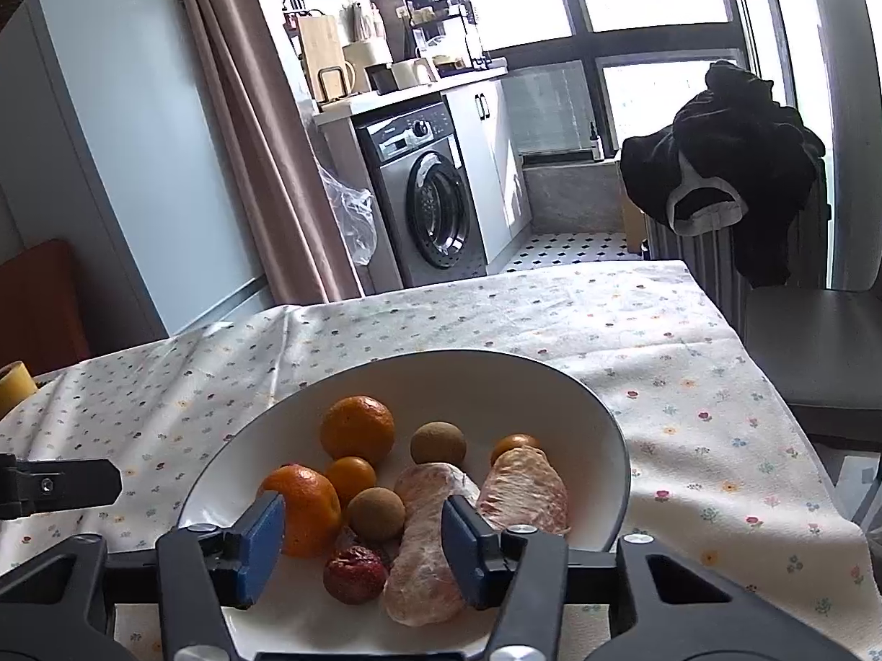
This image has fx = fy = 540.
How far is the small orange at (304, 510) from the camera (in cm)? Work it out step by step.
True size ≈ 4.5 cm
Edge pixels: (286, 465), (322, 553)
Size in pixels = √((322 - 286)² + (553 - 465)²) = 95 px
Distance from the camera = focal length × true size / size in pixels = 540 × 4.5 / 95 = 25.6 cm
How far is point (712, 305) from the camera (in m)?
0.337
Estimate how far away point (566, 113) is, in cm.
235.9
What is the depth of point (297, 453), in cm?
29.8
